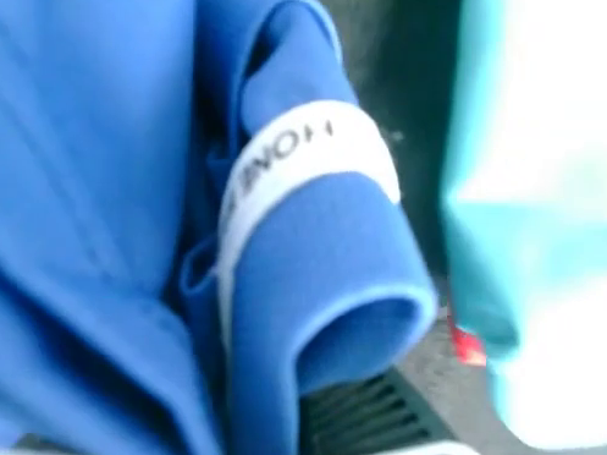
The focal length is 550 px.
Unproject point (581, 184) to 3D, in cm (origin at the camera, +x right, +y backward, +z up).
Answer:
(5.9, -12.3, 0.9)

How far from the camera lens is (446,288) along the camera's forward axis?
0.19 meters

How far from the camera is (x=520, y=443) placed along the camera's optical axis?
0.693 ft

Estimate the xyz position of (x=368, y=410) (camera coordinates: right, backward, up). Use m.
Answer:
(0.010, -0.091, -0.029)

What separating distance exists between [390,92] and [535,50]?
0.05 metres

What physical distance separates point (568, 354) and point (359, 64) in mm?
91

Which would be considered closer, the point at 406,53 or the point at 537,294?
the point at 537,294

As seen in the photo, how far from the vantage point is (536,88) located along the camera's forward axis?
0.12 metres

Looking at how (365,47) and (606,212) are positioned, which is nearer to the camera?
(606,212)

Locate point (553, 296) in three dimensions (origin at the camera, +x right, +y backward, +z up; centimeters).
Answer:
(5.2, -12.2, -1.4)

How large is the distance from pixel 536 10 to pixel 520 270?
55 mm

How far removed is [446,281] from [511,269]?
5.8cm

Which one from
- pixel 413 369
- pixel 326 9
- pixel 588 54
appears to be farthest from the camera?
pixel 413 369

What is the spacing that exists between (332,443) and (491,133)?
3.12 inches

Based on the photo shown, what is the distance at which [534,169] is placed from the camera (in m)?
0.13

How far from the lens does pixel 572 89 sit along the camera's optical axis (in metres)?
0.12

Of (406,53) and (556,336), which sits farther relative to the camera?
(406,53)

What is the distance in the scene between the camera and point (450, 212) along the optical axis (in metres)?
0.14

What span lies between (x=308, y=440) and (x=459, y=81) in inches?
3.56

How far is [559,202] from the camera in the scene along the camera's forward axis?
0.12 meters

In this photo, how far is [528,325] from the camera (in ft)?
0.41

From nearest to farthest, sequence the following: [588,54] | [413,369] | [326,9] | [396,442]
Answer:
1. [396,442]
2. [588,54]
3. [326,9]
4. [413,369]

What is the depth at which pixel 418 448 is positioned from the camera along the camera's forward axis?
3.30 inches
